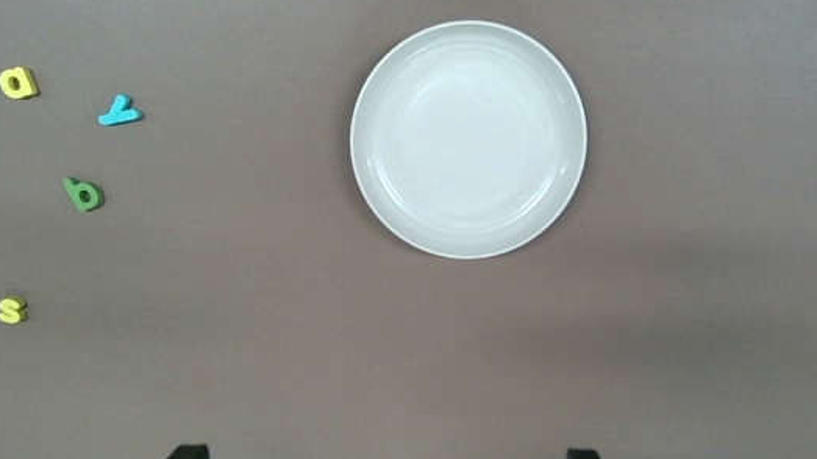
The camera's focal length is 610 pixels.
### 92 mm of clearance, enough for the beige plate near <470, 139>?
No.

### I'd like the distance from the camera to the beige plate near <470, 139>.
That's 52.5 cm.

